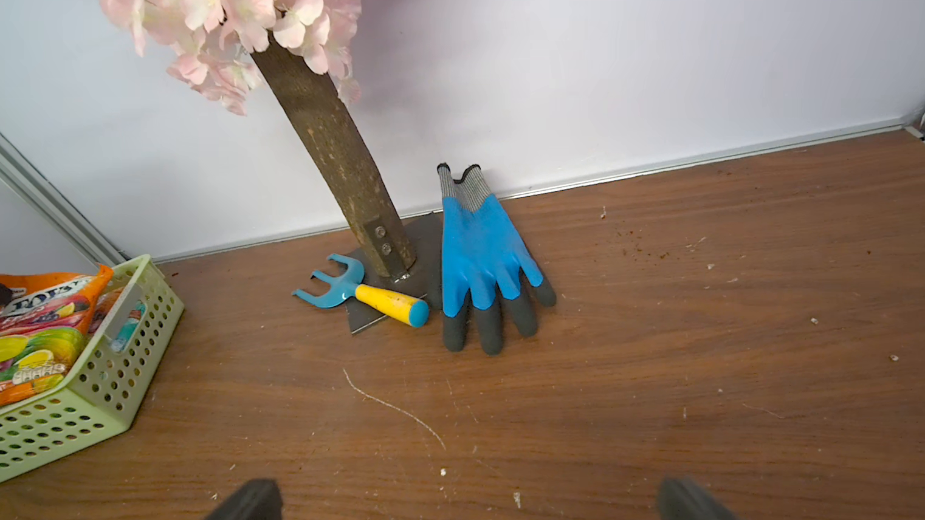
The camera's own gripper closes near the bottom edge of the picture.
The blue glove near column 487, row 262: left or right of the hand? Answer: right
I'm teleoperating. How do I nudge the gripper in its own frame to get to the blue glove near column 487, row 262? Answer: right 35 mm, down 91 mm, forward 315 mm
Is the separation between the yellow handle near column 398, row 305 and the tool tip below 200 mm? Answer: no
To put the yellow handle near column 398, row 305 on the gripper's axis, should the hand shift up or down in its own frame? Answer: down
